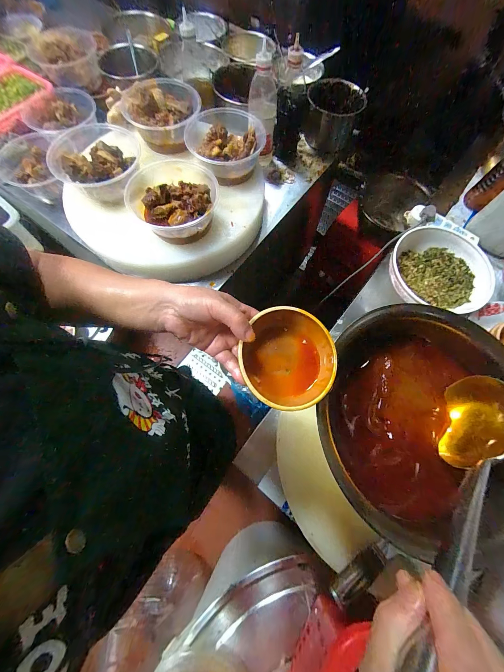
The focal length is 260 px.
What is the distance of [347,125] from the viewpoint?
2.191ft

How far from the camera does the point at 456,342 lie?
0.361 meters

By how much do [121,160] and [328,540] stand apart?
79.4 centimetres

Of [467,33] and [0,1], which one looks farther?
[0,1]

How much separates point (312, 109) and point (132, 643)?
143.8cm

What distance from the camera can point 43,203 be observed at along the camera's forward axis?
0.659 m

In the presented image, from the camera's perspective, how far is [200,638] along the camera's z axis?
51.6 centimetres

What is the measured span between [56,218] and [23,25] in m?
0.783

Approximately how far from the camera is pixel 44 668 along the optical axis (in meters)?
0.171

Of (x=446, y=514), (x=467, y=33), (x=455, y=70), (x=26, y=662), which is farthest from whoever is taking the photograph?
(x=455, y=70)

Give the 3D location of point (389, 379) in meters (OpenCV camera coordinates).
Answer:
(0.224, 0.067, 0.407)

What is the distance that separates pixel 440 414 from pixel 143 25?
1234 millimetres

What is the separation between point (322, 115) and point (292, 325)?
2.201 feet

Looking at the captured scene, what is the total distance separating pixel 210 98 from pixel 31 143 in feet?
1.558

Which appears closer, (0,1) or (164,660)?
(164,660)

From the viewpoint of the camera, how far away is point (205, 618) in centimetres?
53.4

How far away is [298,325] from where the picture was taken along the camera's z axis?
32.4cm

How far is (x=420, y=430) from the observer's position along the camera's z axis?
0.388 m

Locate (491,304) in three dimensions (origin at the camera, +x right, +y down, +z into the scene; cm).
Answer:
(49.5, -6.9, 49.5)

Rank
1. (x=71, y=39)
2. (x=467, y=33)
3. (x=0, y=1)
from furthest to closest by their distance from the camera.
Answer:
(x=0, y=1)
(x=71, y=39)
(x=467, y=33)

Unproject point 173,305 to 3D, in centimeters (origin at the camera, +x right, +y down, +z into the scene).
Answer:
(-8.5, -3.6, 28.9)

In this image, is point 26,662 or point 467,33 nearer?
point 26,662

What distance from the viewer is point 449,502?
13.67 inches
